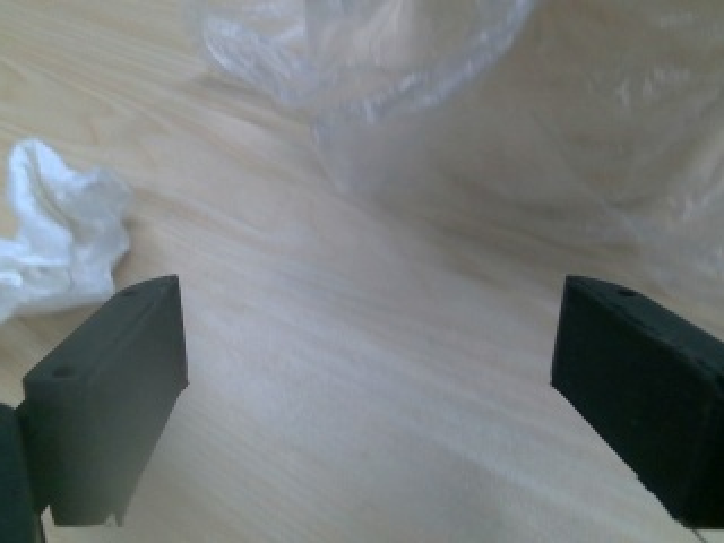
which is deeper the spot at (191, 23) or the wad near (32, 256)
the spot at (191, 23)
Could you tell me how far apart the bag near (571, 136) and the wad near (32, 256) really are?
0.220 m
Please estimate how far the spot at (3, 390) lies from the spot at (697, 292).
0.253 m
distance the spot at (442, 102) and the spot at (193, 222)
0.125 m
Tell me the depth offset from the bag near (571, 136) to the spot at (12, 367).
-0.039 m
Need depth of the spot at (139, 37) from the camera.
0.294 m
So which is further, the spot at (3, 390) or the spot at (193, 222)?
the spot at (193, 222)
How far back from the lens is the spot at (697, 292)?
0.184 m
